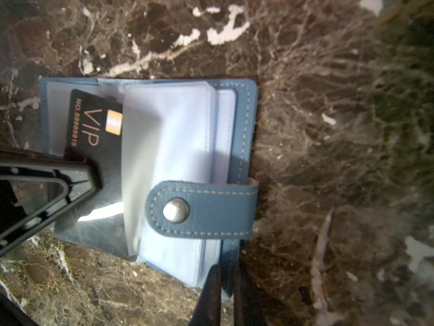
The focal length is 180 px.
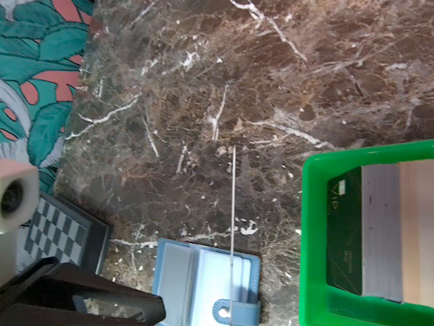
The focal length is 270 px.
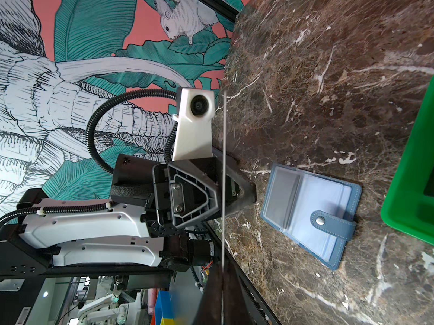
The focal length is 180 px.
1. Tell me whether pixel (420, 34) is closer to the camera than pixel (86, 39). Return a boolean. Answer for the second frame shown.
True
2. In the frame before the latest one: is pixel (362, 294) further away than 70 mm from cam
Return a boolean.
True
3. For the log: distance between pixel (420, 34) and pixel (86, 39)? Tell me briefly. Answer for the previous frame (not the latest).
Roughly 709 mm.
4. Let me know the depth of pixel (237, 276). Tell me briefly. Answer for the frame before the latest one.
269 mm.
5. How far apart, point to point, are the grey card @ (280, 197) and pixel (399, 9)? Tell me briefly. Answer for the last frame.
271 mm or so.
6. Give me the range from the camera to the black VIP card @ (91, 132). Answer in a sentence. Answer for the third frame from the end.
It's roughly 107 mm from the lens.
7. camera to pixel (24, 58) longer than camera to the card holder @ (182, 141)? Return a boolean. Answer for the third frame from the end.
True
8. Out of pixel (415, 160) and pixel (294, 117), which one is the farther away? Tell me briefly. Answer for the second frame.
Looks like pixel (294, 117).
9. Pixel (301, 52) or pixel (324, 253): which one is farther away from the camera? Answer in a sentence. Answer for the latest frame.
Pixel (301, 52), it's more distant.
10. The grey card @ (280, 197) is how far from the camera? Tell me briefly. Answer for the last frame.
About 313 mm.
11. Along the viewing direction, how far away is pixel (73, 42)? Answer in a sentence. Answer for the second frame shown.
It's 731 mm away.
